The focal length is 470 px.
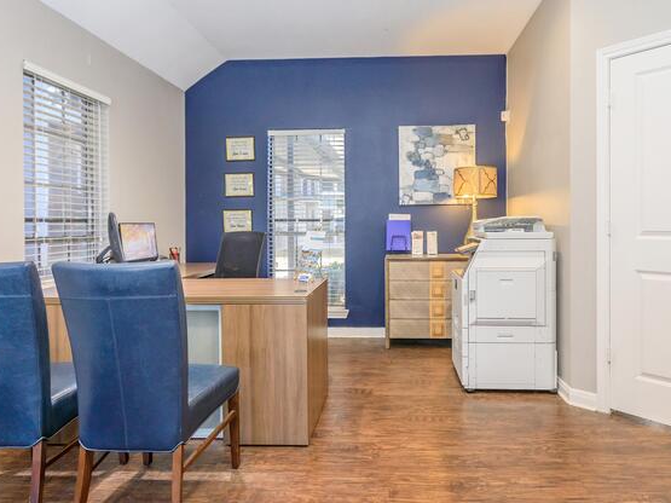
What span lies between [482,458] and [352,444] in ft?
2.10

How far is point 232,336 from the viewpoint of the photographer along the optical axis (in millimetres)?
2384

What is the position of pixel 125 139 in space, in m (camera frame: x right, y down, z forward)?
(-1.75, -0.93, 3.97)

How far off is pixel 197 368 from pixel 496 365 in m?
2.04

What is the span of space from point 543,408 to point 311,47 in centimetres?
373

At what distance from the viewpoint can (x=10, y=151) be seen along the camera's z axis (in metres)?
2.75

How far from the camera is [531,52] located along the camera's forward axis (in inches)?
153

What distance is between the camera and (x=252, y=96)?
5000 mm

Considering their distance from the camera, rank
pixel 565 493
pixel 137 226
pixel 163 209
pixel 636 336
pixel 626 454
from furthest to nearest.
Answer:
pixel 163 209 → pixel 137 226 → pixel 636 336 → pixel 626 454 → pixel 565 493

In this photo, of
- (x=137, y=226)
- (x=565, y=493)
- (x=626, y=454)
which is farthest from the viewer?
(x=137, y=226)

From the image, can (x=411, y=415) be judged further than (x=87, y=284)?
Yes

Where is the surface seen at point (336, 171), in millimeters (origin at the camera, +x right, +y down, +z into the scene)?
(13, -840, 4957)

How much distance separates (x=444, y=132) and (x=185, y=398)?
3.92 meters

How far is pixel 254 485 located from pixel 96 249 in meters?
2.49

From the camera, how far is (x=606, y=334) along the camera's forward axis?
2829mm

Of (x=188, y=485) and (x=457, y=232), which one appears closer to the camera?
(x=188, y=485)

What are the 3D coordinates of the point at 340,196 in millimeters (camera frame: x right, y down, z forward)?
(51, -576, 4968)

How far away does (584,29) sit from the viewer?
2.88 meters

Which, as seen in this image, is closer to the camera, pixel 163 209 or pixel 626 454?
pixel 626 454

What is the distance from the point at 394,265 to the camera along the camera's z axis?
443 cm

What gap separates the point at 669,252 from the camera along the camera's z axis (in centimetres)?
259

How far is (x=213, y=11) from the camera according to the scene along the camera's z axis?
3.87 m

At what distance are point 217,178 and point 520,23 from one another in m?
3.25
